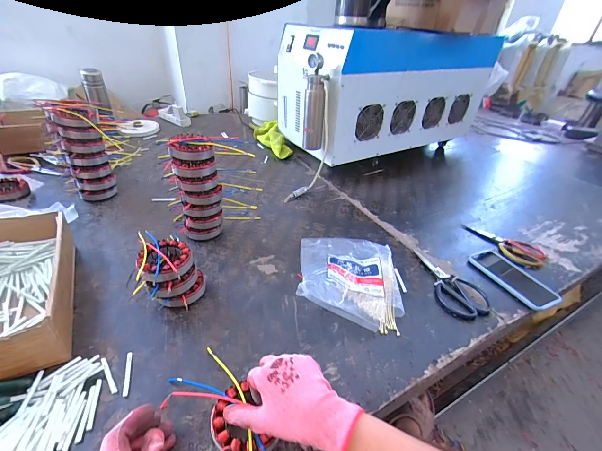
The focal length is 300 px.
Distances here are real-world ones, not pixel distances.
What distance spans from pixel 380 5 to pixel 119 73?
152.8 cm

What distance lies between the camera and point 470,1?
2.915 feet

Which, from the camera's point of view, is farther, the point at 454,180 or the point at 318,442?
the point at 454,180

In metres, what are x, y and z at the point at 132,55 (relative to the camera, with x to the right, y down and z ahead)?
(-0.925, -0.938, 1.642)

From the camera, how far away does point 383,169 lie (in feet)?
3.577

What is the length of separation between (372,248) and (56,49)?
1845mm

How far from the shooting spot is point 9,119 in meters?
1.083

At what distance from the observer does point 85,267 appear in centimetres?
59.5

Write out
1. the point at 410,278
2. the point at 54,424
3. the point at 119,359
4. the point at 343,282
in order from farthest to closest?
the point at 410,278, the point at 343,282, the point at 119,359, the point at 54,424

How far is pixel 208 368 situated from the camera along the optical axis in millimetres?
441

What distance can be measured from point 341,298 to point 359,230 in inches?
10.66

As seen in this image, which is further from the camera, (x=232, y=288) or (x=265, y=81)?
(x=265, y=81)

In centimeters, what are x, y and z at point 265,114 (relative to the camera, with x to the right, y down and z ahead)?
(-15.6, -48.4, 130.3)

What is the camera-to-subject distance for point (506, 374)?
1014 millimetres

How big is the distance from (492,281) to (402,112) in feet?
2.096

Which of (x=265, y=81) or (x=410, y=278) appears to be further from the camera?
(x=265, y=81)

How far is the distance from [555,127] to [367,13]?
4.433 feet

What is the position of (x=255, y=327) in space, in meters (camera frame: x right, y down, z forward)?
(-0.078, 0.174, 0.511)

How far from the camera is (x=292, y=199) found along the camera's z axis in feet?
2.831

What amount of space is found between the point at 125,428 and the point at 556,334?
141.2 cm

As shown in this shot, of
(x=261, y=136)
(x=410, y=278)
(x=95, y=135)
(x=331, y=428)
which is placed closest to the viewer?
(x=331, y=428)

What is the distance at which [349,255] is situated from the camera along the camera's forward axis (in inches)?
25.94

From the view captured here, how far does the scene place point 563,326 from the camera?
1.127 metres
